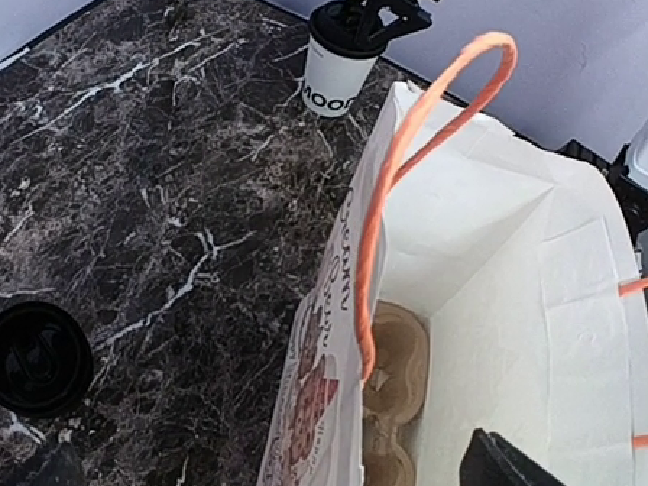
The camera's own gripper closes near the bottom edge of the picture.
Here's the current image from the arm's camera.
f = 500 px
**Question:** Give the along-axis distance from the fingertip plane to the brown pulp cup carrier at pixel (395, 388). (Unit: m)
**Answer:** 0.202

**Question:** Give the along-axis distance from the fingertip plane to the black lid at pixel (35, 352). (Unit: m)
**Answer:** 0.213

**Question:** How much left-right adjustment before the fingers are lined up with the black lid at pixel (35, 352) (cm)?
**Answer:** 18.3 left

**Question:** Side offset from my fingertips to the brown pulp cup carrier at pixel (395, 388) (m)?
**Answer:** 0.096 right

